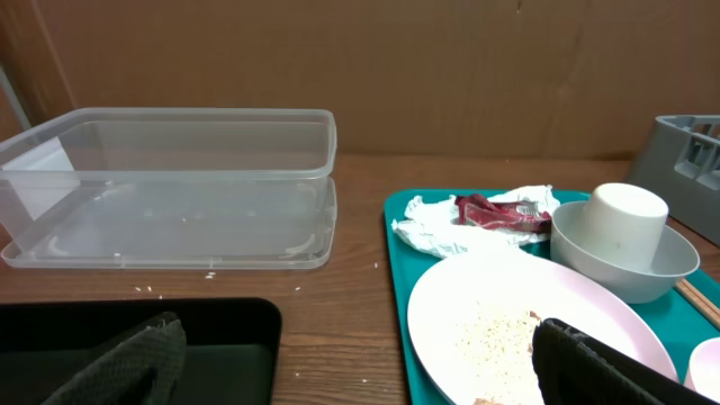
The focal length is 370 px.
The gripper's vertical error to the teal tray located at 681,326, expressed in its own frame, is 6.2 inches down.
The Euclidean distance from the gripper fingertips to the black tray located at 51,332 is 11.2 inches.
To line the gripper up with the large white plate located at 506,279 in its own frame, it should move 5.2 inches right and 5.3 inches down.
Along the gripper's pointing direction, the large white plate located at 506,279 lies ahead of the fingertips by 7.8 inches.
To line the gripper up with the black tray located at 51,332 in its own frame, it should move 8.8 inches left and 5.0 inches down.
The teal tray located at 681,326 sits 13.8 inches from the gripper's fingertips.
